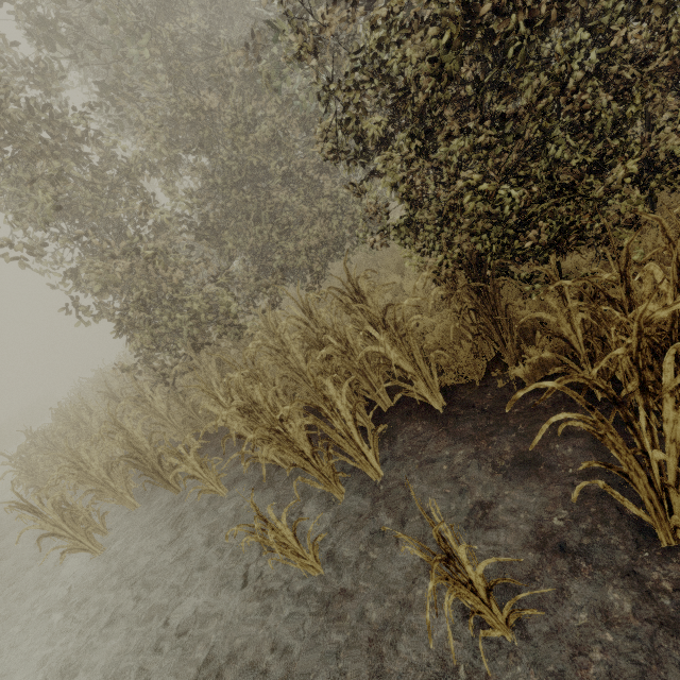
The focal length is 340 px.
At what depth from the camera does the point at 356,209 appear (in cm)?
847

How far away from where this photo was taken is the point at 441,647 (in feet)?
7.79

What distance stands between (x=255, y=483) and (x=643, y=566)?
443cm

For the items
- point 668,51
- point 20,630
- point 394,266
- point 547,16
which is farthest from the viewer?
point 394,266

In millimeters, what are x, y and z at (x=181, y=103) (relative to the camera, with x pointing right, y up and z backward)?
(-3033, 4514, -6492)

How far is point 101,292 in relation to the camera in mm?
6438

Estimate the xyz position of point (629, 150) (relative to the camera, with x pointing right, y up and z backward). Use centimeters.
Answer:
(290, 190, -340)

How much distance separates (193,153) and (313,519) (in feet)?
22.8

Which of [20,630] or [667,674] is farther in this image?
[20,630]

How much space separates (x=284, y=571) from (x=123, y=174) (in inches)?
310

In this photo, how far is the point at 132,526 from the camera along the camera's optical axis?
20.3ft

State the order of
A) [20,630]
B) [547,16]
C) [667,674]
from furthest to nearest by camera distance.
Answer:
[20,630], [547,16], [667,674]

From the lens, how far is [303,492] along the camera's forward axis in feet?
14.5

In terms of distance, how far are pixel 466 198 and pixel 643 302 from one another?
4.67ft

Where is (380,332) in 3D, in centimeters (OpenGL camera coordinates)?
(59, 11, -490)

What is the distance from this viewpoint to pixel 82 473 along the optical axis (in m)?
6.65

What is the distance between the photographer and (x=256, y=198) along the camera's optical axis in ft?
29.2

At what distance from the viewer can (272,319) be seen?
21.0ft

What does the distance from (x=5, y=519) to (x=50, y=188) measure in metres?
12.3

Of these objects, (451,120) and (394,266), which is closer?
(451,120)

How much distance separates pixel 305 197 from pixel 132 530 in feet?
26.7

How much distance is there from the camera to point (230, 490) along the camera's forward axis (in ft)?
17.6

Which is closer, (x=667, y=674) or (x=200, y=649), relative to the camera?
(x=667, y=674)
